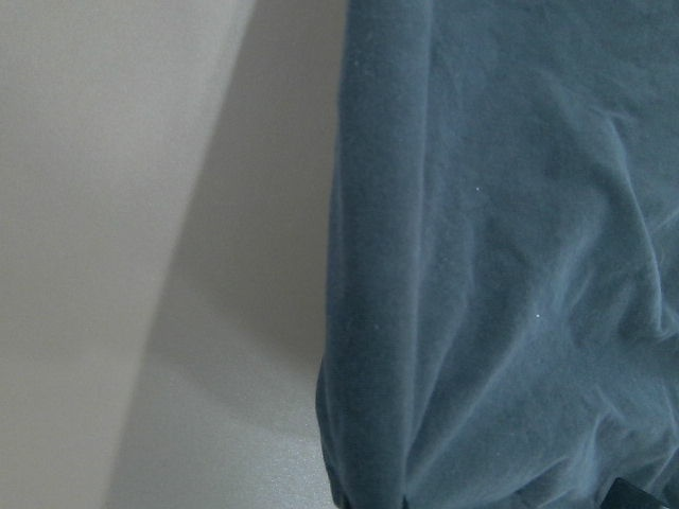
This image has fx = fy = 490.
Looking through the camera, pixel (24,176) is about 0.173 metres away.
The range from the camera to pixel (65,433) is 0.185 metres.
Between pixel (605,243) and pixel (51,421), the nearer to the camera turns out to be pixel (51,421).
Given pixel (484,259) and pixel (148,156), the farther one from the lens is pixel (484,259).
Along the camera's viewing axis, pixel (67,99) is 0.176 metres out.
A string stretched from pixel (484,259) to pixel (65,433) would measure 0.193 metres.
